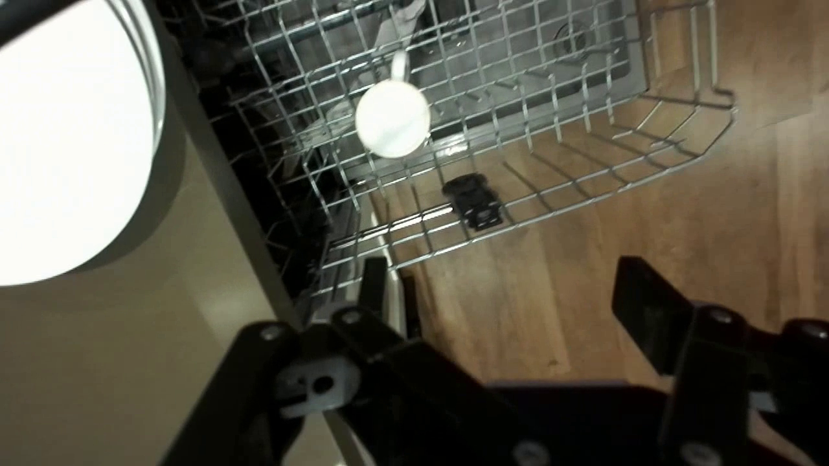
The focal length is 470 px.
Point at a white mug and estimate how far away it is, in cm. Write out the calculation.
Pixel: (392, 118)
Opposite edges: (356, 122), (422, 94)
Span in pixels = √((422 − 356)² + (122 − 94)²) = 72 px
Physical span ≈ 7.9 cm
Distance = focal length × physical span / span in pixels = 470 × 7.9 / 72 = 51.6 cm
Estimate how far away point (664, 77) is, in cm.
123.0
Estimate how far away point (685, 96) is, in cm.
125.1
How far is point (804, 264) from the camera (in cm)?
144.7
